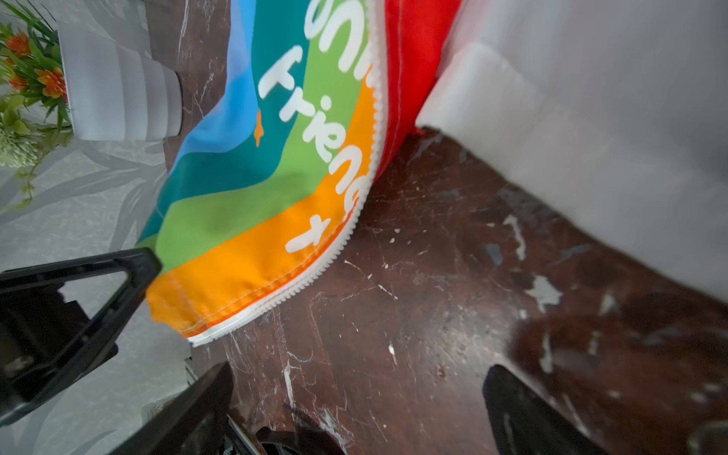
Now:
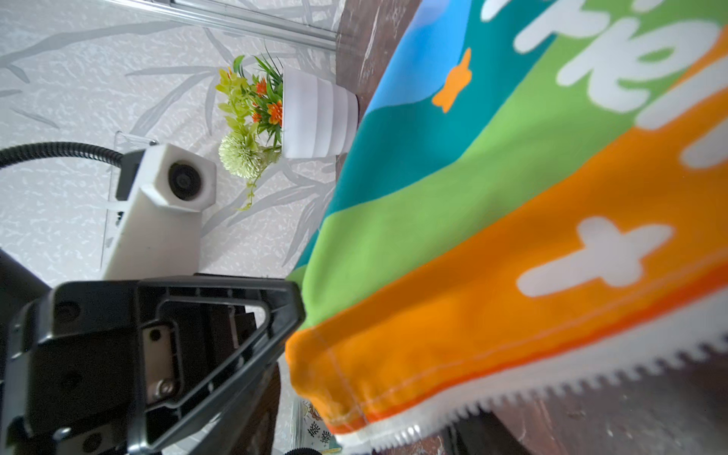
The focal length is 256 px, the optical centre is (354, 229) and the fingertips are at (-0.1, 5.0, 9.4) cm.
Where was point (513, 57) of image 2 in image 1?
[280, 123]
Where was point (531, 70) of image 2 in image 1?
[290, 132]
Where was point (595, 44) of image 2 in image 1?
[313, 121]
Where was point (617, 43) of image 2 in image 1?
[320, 124]
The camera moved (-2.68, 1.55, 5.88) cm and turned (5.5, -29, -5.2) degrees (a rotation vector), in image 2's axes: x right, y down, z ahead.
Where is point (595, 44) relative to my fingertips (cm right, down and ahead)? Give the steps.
In image 1: (313, 121)
Lens distortion: small
Corrected for the turn = (313, 121) rotated by (-5.5, 29, 5.2) degrees = (455, 147)
Parallax in x = 455 - 595 = -140 px
Pixels from centre = 455 - 354 = 101 px
Depth = (focal length * move right - pixels from centre * move ahead) / parallax = (256 * (-2.68) - 101 * 5.88) / (-140) = (-686.08 - 593.88) / (-140) = -1279.96 / (-140) = 9.1 cm
Right of the camera ≈ 8.6 cm
Down from the camera ≈ -6.2 cm
Offset = (right, down, depth) - fingertips = (8.6, -6.2, 9.1) - (-0.1, 5.0, 9.4) = (8.7, -11.2, -0.3) cm
Between the fingers? no
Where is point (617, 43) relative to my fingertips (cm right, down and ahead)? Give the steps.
In image 1: (320, 124)
Lens distortion: small
Corrected for the turn = (320, 124) rotated by (-5.5, 29, 5.2) degrees = (463, 149)
Parallax in x = 463 - 617 = -154 px
Pixels from centre = 463 - 354 = 109 px
Depth = (focal length * move right - pixels from centre * move ahead) / parallax = (256 * (-2.68) - 109 * 5.88) / (-154) = (-686.08 - 640.92) / (-154) = -1327 / (-154) = 8.6 cm
Right of the camera ≈ 8.9 cm
Down from the camera ≈ -5.9 cm
Offset = (right, down, depth) - fingertips = (8.9, -5.9, 8.6) - (-0.1, 5.0, 9.4) = (9.0, -10.9, -0.8) cm
Between the fingers? no
